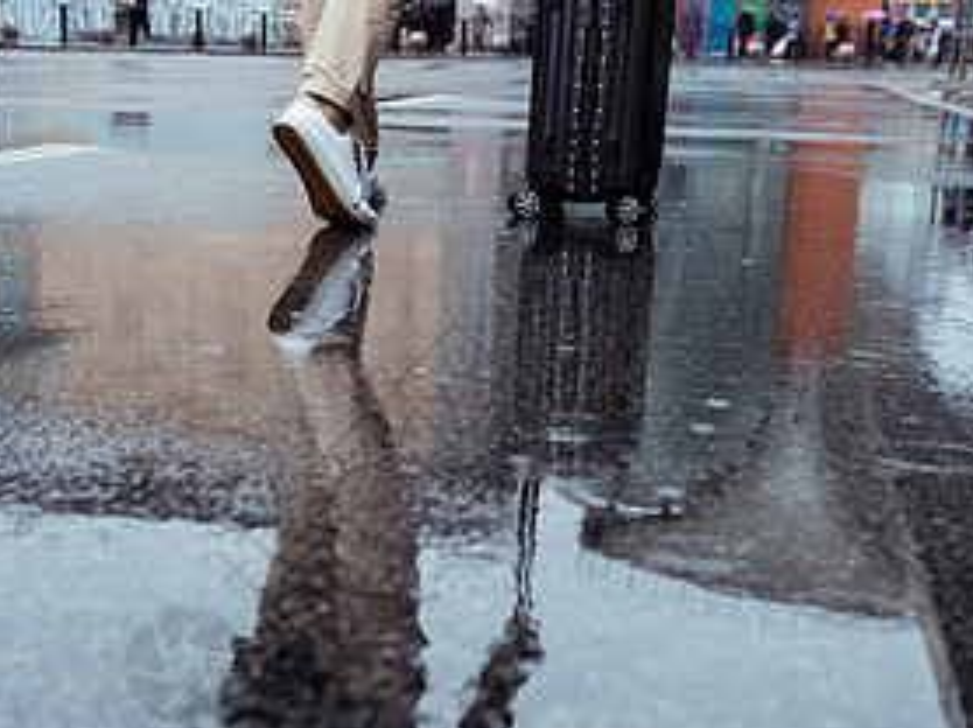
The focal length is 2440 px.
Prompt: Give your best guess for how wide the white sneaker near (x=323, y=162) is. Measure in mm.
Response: 114 millimetres.

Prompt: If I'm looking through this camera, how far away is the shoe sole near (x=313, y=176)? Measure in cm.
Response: 460.2 centimetres.

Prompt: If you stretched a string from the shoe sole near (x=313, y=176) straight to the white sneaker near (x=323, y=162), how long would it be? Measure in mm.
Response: 65 millimetres.

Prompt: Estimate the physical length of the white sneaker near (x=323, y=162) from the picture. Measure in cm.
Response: 26.1 centimetres.

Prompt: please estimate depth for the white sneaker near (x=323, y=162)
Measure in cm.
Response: 454.3 centimetres.

